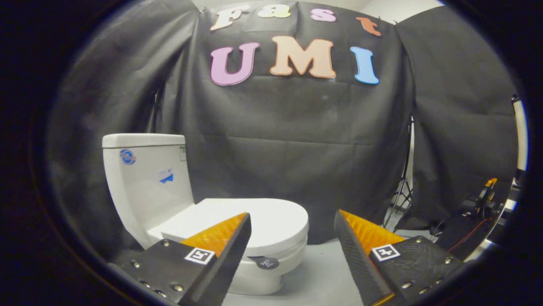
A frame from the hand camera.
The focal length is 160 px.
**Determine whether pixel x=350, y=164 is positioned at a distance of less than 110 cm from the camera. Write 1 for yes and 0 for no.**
1

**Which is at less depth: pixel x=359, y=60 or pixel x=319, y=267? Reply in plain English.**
Between pixel x=359, y=60 and pixel x=319, y=267, the one that comes first in depth is pixel x=319, y=267.

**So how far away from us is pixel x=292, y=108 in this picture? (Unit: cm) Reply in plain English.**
In this image, the depth of pixel x=292, y=108 is roughly 81.0 cm.

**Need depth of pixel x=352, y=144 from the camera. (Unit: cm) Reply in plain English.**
Pixel x=352, y=144 sits 76.0 cm from the camera.

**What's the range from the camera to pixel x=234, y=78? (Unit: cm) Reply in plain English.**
The z-distance from the camera to pixel x=234, y=78 is 83.2 cm.

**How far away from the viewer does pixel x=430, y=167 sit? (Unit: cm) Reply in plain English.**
The camera sees pixel x=430, y=167 at a depth of 63.5 cm.

